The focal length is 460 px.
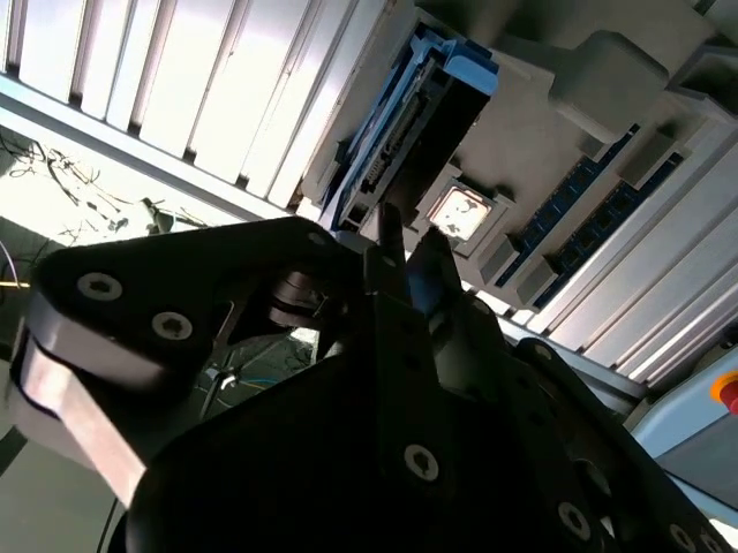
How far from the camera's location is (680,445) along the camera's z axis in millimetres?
415

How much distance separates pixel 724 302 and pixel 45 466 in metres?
1.80

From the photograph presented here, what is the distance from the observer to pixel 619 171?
306 millimetres

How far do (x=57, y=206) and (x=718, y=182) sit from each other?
1440 mm

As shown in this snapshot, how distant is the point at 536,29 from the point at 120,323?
287 millimetres

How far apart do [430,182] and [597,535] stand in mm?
122

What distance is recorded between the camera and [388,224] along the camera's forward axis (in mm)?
145

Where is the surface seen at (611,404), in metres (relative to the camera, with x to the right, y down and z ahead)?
(0.236, 0.127, 0.438)

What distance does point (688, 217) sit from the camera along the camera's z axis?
1.094 ft

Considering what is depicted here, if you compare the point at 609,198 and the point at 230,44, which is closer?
the point at 230,44

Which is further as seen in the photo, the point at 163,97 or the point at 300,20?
the point at 163,97

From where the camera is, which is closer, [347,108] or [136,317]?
[136,317]

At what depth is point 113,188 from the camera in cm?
121.1

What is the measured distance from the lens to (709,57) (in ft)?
0.85

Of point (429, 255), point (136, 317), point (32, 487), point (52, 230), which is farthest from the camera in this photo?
point (32, 487)

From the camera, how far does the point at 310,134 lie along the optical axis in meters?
0.31

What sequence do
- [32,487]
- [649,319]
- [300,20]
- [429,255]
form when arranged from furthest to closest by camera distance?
[32,487], [649,319], [300,20], [429,255]

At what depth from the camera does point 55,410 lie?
0.244ft

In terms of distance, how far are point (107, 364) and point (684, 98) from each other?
12.62 inches

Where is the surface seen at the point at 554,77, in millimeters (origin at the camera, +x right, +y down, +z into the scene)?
(71, -75, 173)

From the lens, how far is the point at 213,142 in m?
0.32

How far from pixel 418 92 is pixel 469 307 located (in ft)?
0.24

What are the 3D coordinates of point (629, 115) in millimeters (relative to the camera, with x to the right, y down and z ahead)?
(91, -56, 158)
